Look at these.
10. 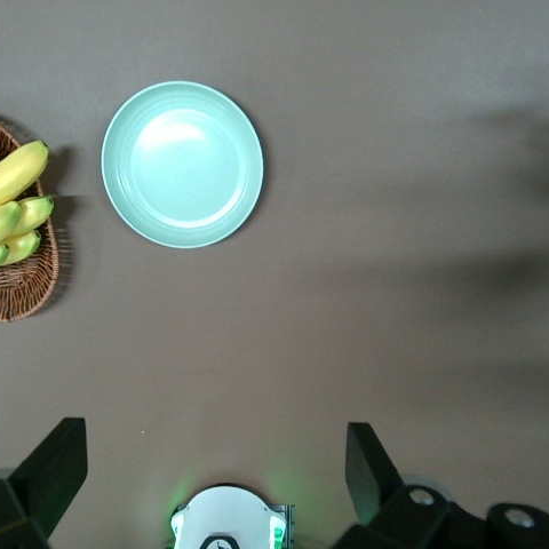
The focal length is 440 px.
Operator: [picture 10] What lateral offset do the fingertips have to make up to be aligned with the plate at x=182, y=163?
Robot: left by 6.9cm
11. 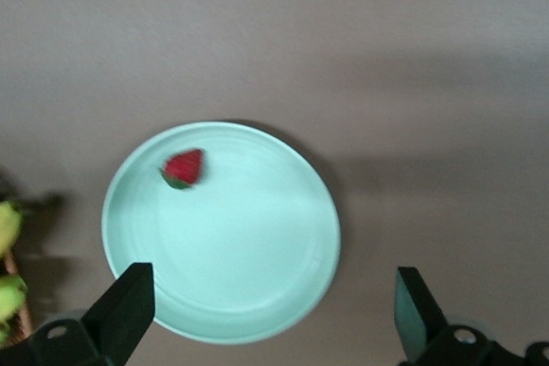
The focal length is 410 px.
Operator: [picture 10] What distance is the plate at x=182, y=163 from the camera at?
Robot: approx. 55.5cm
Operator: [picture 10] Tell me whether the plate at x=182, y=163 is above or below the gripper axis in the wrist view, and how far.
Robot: up by 17.2cm
